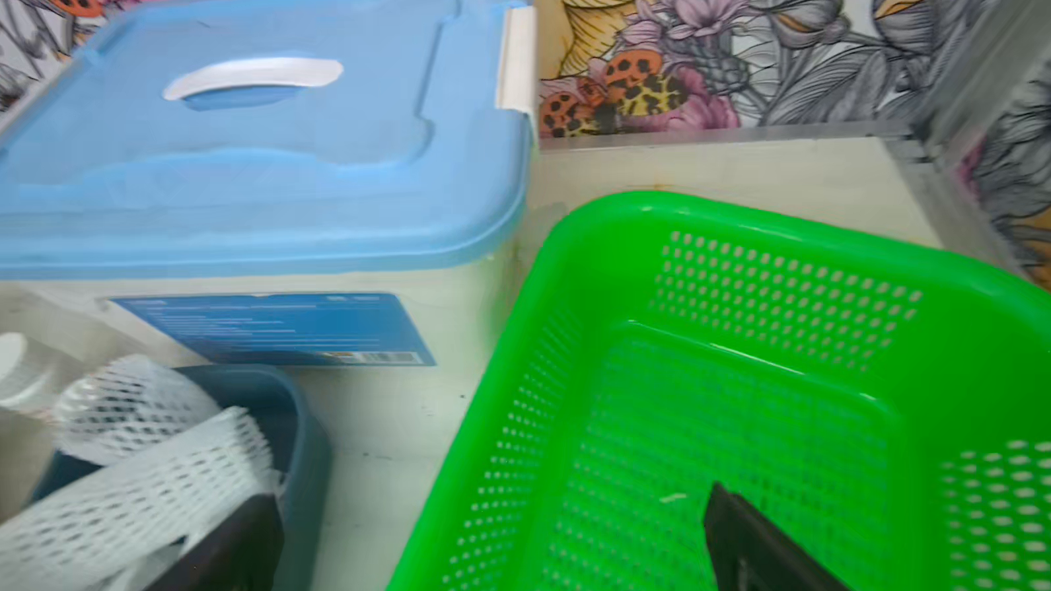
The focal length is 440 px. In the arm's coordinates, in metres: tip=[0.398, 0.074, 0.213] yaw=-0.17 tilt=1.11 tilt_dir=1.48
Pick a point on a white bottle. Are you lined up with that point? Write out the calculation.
White bottle: pixel (14, 372)
Spot straight below the gripper: (552, 578)
Gap right in the picture ≈ -0.357 m
Gap up in the picture ≈ 0.105 m
Picture right, in the arm's axes = (cos(yaw), sin(yaw)) = (cos(-0.17), sin(-0.17)) = (0.986, -0.169)
Picture up, in the arm's axes = (-sin(yaw), cos(yaw)) = (0.169, 0.986)
Move = gap right × picture right + gap up × picture up = -0.357 × (0.986, -0.169) + 0.105 × (0.169, 0.986) = (-0.334, 0.164) m
Goal = tip + move = (0.398, 0.074) + (-0.334, 0.164) = (0.064, 0.238) m
Length of the move = √((-0.334)² + 0.164²) = 0.372 m
Lined up (within 0.02 m)? 0.372 ≥ 0.02, so no
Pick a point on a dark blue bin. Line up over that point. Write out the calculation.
Dark blue bin: pixel (257, 388)
Spot straight below the gripper: (552, 578)
Gap right in the picture ≈ -0.200 m
Gap up in the picture ≈ 0.103 m
Picture right, in the arm's axes = (cos(yaw), sin(yaw)) = (cos(-0.17), sin(-0.17)) = (0.986, -0.169)
Picture up, in the arm's axes = (-sin(yaw), cos(yaw)) = (0.169, 0.986)
Move = gap right × picture right + gap up × picture up = -0.200 × (0.986, -0.169) + 0.103 × (0.169, 0.986) = (-0.180, 0.135) m
Goal = tip + move = (0.398, 0.074) + (-0.180, 0.135) = (0.218, 0.209) m
Length of the move = √((-0.180)² + 0.135²) = 0.225 m
Already lined up (within 0.02 m)? 0.225 ≥ 0.02, so no
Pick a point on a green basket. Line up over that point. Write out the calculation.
Green basket: pixel (851, 375)
Spot straight below the gripper: (552, 578)
Gap right in the picture ≈ 0.196 m
Gap up in the picture ≈ 0.101 m
Picture right, in the arm's axes = (cos(yaw), sin(yaw)) = (cos(-0.17), sin(-0.17)) = (0.986, -0.169)
Picture up, in the arm's axes = (-sin(yaw), cos(yaw)) = (0.169, 0.986)
Move = gap right × picture right + gap up × picture up = 0.196 × (0.986, -0.169) + 0.101 × (0.169, 0.986) = (0.210, 0.066) m
Goal = tip + move = (0.398, 0.074) + (0.210, 0.066) = (0.608, 0.140) m
Length of the move = √(0.210² + 0.066²) = 0.220 m
Already lined up (within 0.02 m)? 0.220 ≥ 0.02, so no
